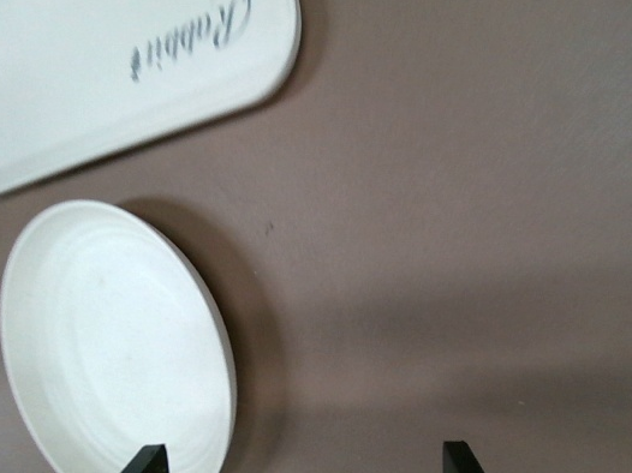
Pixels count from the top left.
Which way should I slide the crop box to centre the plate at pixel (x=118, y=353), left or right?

left

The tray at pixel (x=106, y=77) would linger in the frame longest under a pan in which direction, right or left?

left

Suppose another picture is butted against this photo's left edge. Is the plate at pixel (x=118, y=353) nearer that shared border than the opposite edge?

yes

